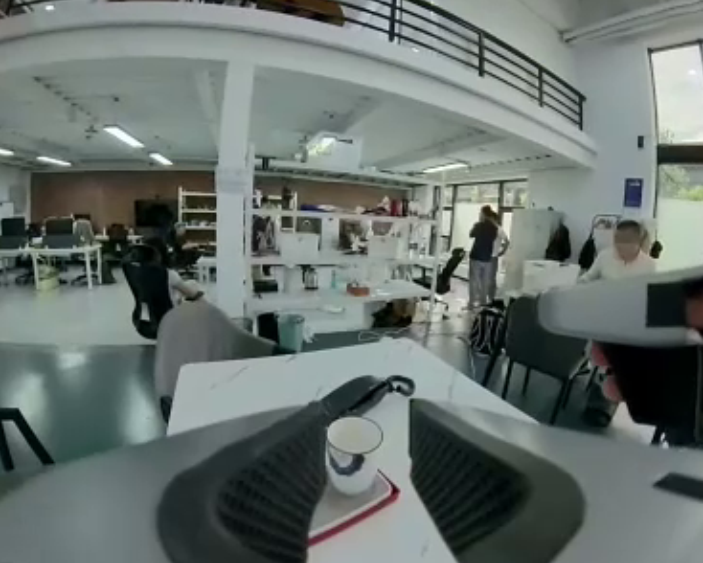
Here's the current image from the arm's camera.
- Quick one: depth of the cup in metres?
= 0.35
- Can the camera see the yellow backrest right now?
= no
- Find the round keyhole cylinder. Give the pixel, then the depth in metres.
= not in frame
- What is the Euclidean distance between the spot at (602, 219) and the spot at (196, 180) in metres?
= 7.60
